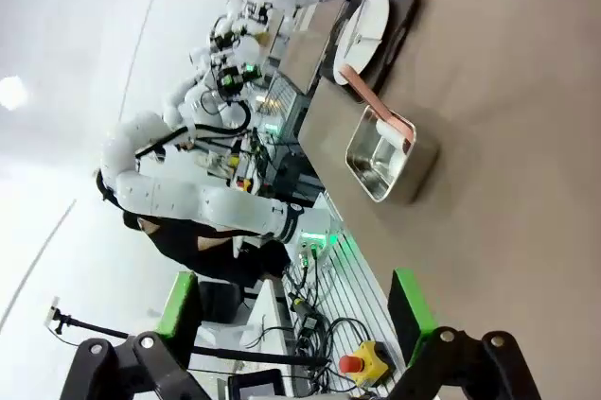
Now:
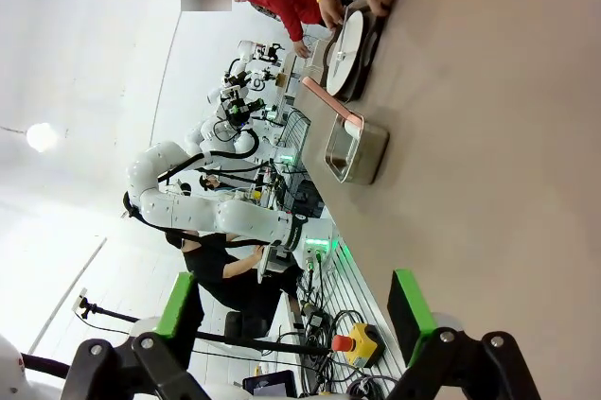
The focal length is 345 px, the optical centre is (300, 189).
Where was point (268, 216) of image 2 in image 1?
[261, 205]
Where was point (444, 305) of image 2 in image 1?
hidden
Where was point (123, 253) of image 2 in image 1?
[92, 217]
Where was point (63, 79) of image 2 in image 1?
[37, 32]
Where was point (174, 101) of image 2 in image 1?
[151, 57]
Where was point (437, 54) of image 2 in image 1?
[516, 66]
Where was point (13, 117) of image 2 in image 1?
out of view
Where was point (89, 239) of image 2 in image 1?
[57, 201]
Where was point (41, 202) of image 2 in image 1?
[9, 162]
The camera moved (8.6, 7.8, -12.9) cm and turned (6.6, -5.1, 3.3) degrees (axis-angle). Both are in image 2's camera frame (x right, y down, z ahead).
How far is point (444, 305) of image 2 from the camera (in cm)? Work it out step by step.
In image 1: hidden, so can't triangulate
Estimated depth ≈ 35.2 cm
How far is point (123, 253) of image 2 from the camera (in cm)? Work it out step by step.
In image 1: (92, 217)
Lens distortion: too large to triangulate
Estimated depth ≈ 365.4 cm
